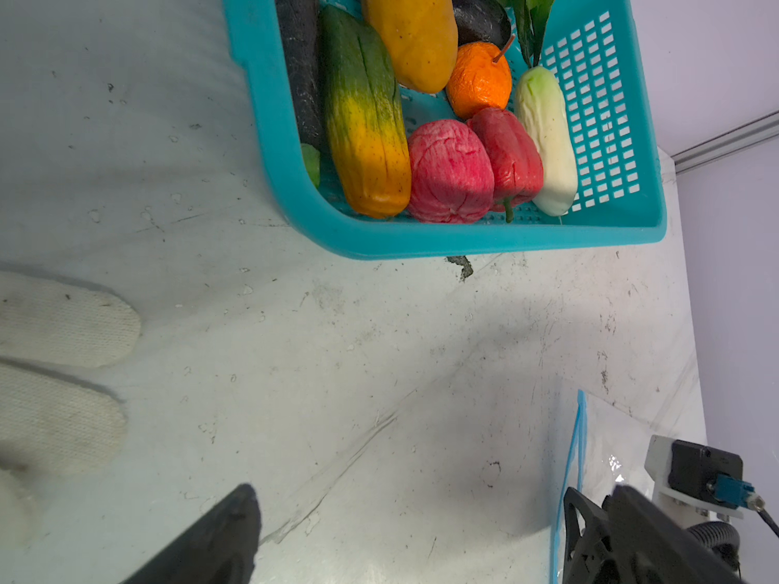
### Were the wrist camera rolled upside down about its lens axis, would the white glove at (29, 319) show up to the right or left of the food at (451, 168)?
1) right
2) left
1

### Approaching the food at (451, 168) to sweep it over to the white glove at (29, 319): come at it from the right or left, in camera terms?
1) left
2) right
2

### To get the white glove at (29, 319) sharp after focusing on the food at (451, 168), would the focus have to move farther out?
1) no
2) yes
1

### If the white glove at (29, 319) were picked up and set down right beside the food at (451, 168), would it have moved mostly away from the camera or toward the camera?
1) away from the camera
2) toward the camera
1

